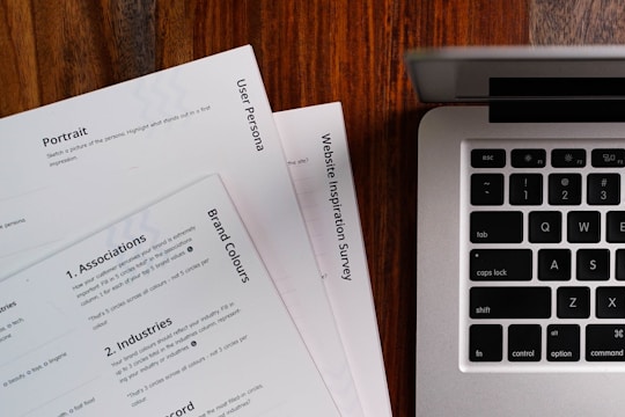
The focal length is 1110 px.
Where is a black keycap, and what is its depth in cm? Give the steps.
Pixel: (510, 302)
Edge pixels: (470, 302), (550, 302)
Apparent size = 550 − 470 = 80 px
Actual size ≈ 4.0 cm
Depth = focal length × actual size ÷ apparent size = 1110 × 4.0 ÷ 80 = 55.5 cm
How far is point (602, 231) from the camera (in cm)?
55.5
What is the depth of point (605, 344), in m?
0.557
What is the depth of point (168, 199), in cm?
57.9
